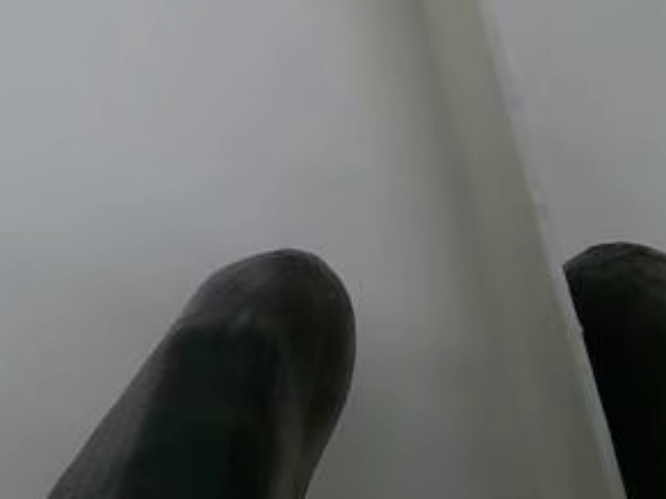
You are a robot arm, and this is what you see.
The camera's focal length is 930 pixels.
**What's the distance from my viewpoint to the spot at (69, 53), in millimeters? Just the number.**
164

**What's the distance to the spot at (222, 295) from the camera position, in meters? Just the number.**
0.085

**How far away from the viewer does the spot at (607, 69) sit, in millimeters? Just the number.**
141

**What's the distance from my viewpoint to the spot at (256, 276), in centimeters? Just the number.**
9.0

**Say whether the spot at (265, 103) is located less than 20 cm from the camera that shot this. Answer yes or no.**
yes

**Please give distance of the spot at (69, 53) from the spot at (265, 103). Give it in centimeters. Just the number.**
4.0

